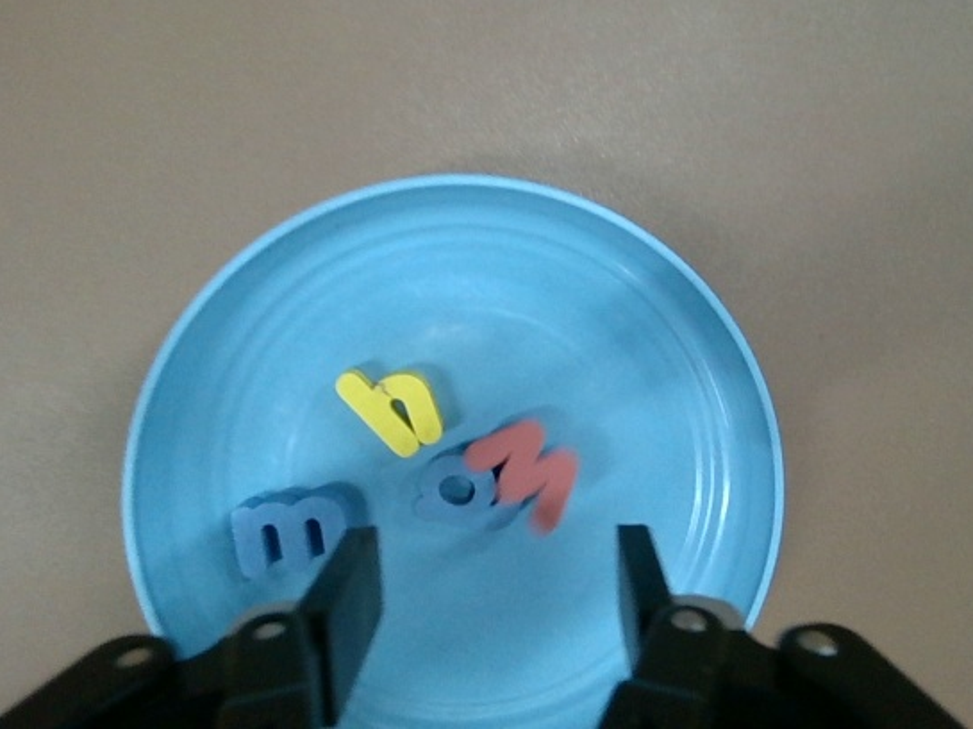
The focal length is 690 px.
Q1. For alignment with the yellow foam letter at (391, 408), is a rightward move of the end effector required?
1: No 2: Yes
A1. 1: No

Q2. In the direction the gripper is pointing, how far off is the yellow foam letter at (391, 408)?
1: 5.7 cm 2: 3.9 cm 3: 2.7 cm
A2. 1: 5.7 cm

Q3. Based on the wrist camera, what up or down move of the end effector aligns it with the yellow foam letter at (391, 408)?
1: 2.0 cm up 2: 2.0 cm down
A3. 1: 2.0 cm up

